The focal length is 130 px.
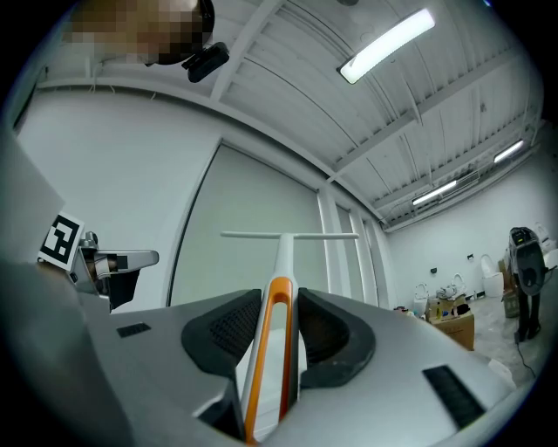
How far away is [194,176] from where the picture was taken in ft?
2.642

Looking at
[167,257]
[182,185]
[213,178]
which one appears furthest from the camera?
[213,178]

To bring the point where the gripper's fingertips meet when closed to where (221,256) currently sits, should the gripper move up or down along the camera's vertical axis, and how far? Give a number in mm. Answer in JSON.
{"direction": "down", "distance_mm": 178}

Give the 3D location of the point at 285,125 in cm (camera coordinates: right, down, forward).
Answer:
(7.6, -118.9, 139.0)

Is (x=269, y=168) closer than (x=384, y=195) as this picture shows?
Yes

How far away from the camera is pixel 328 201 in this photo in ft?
5.863

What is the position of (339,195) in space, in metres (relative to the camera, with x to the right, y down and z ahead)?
(1.018, -0.470, 2.089)

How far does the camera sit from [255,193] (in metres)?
1.266

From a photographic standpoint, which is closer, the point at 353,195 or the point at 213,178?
the point at 213,178

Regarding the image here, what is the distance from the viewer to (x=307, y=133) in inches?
57.93

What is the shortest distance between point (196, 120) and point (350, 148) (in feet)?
6.371

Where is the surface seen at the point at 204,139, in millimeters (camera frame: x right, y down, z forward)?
(-661, -739, 958)

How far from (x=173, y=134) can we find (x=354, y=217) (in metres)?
2.859

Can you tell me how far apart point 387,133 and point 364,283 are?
2.210 meters

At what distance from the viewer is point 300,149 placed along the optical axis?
1487 mm

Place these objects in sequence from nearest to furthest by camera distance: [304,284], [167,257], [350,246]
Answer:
1. [167,257]
2. [304,284]
3. [350,246]

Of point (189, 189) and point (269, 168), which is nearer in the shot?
point (189, 189)

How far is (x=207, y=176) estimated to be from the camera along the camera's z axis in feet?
3.305

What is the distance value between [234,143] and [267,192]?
26.35 inches

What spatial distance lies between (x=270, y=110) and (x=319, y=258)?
5.914ft

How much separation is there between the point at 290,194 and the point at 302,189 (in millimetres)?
304

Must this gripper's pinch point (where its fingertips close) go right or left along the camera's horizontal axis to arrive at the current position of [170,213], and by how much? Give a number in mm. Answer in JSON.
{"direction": "left", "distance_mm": 634}

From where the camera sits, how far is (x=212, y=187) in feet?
3.308

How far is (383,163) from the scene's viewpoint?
1742 mm

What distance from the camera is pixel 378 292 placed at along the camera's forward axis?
2.193 metres

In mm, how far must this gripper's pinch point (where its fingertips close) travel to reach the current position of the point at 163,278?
760

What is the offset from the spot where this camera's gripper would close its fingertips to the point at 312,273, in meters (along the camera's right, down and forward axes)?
(0.360, 0.486, 1.219)
